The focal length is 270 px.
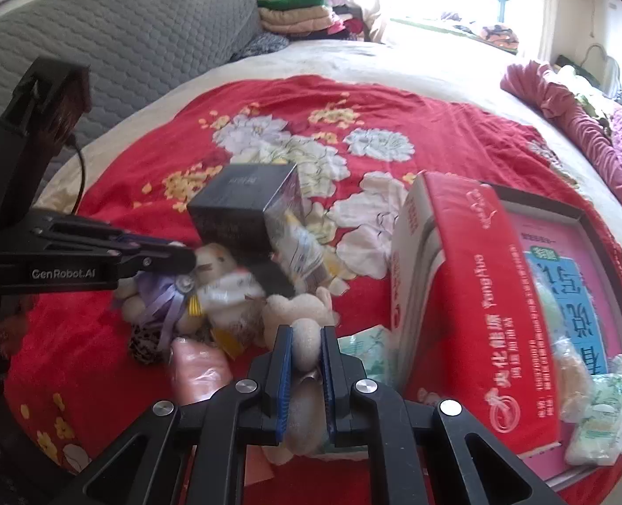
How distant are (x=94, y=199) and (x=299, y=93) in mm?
451

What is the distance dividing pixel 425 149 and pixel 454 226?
283 mm

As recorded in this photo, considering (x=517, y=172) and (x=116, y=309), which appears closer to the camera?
(x=116, y=309)

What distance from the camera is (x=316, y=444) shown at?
10.5 centimetres

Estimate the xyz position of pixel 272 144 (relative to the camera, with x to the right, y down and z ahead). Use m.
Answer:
(-0.058, -0.165, 0.390)

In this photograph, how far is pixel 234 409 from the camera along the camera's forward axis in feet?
0.215

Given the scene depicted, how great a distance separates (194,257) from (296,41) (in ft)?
5.868

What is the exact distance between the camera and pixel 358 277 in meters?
0.218

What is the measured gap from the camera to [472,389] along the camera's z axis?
8.4 cm

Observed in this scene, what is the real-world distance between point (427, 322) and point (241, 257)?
6.24 inches

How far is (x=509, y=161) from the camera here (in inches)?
13.65

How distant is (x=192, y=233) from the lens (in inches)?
10.61

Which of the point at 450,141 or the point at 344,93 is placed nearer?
the point at 450,141

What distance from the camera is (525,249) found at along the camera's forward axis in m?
0.230

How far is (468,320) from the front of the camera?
0.103 metres

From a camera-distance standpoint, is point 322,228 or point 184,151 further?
point 184,151

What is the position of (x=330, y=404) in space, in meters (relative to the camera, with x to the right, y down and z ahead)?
(0.006, 0.046, 0.074)
